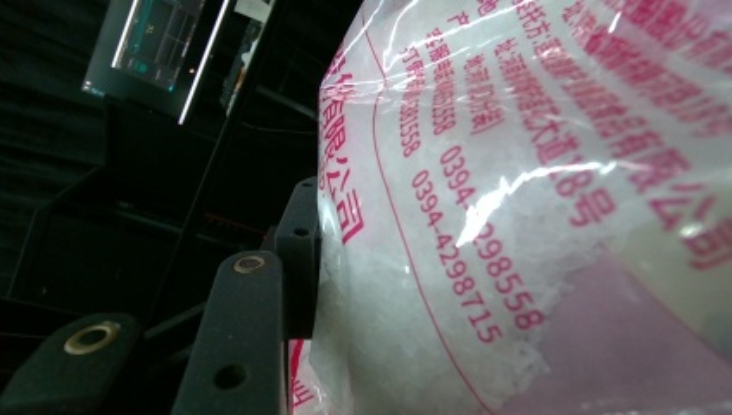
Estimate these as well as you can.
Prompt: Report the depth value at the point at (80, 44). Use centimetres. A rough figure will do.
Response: 140 cm

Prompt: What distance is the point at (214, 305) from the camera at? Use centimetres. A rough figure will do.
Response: 6 cm

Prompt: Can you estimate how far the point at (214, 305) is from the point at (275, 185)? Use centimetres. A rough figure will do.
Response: 165 cm

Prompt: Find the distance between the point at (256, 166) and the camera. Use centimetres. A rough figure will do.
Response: 156 cm

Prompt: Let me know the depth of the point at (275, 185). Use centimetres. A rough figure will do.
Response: 166 cm

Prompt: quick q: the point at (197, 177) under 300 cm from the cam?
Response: yes

